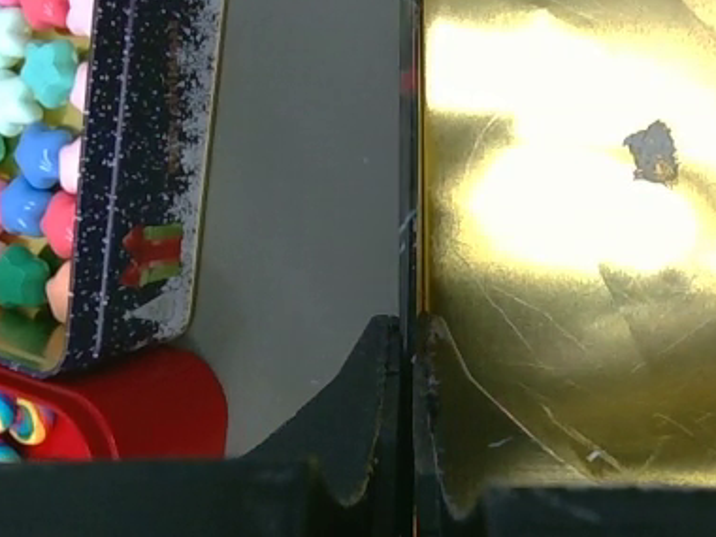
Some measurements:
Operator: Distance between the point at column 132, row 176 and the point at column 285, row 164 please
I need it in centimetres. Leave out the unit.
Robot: 4.8
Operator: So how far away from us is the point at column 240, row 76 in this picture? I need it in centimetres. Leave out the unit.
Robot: 24.7
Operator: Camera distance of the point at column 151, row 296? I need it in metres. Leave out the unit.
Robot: 0.244
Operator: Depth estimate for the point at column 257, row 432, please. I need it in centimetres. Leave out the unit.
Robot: 26.2
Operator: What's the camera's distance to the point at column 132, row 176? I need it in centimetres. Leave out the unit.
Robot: 22.4
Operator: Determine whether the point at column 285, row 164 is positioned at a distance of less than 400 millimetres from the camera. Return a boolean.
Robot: true
